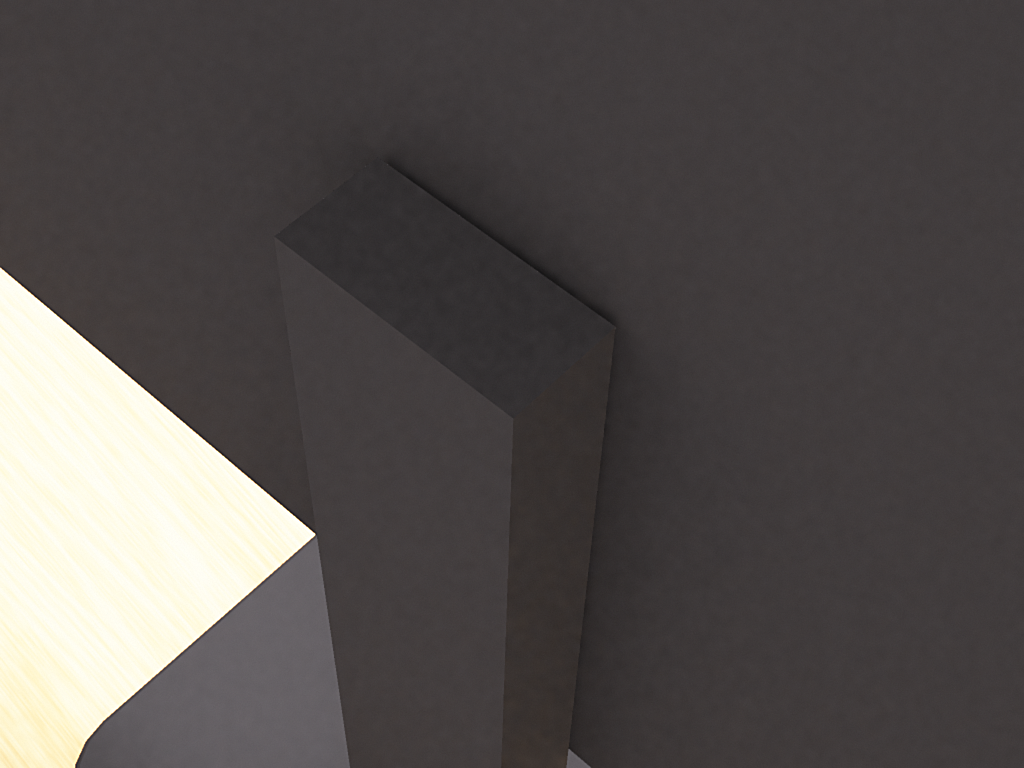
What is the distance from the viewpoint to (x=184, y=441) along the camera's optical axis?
60.5cm

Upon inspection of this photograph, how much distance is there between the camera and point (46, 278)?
488mm

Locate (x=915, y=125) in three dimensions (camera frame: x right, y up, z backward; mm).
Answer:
(49, 31, -210)

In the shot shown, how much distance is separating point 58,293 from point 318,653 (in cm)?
14.2

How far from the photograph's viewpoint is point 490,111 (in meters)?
0.274

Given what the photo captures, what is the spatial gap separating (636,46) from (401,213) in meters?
0.072

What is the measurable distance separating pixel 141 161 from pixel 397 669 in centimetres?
12.8

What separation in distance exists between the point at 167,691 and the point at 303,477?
133 mm

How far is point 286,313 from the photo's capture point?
1.024ft

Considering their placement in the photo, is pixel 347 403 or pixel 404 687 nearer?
pixel 347 403

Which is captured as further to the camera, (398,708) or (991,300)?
(398,708)

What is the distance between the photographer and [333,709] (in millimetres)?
537

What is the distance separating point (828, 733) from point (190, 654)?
0.274 metres

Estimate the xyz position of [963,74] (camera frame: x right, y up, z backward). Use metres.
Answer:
(0.052, 0.036, -0.200)

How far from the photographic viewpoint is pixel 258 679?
0.542 meters

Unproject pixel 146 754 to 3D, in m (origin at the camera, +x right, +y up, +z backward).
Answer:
(-0.111, -0.113, -0.527)

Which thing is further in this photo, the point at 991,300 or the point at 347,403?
the point at 347,403

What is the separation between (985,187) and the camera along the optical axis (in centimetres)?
20.8

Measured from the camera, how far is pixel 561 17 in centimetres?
24.6

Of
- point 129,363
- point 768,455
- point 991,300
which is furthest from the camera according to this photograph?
point 129,363

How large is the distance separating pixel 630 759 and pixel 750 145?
20.7 centimetres

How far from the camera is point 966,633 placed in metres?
0.271

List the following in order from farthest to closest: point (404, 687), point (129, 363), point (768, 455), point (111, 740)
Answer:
point (111, 740) → point (129, 363) → point (404, 687) → point (768, 455)
